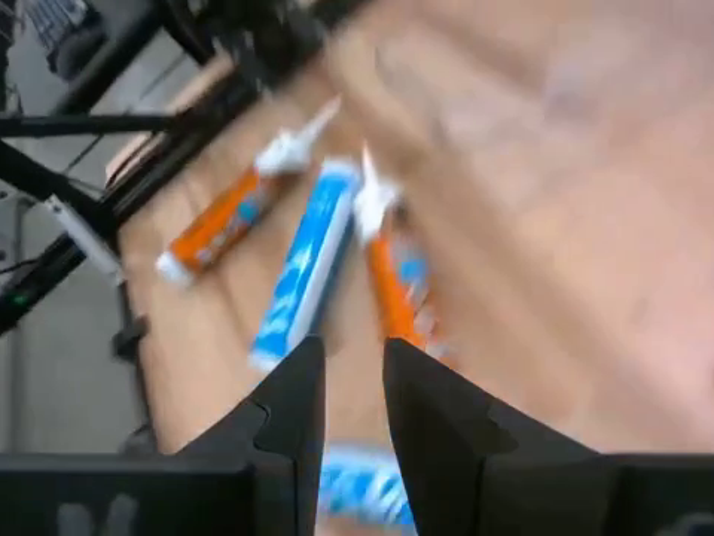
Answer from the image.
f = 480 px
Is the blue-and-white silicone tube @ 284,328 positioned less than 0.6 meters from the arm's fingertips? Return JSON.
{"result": true}
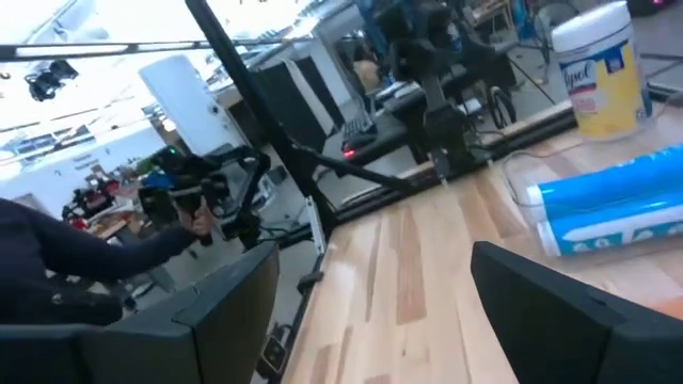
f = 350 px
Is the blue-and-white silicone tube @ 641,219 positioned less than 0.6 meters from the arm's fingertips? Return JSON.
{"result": true}
